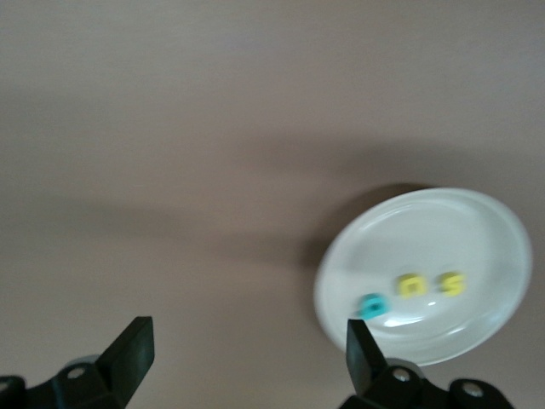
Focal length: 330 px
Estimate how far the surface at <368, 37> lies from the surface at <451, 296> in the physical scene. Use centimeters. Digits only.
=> 26.5
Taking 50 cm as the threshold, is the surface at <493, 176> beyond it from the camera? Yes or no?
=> No
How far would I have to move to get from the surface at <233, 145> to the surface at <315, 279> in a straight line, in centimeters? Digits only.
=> 15.6
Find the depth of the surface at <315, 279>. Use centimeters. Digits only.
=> 33.6
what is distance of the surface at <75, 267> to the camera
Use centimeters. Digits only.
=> 32.8
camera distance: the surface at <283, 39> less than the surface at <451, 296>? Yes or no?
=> Yes
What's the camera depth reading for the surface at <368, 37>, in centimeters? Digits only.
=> 25.9
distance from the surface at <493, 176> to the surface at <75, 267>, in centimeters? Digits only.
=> 41.1
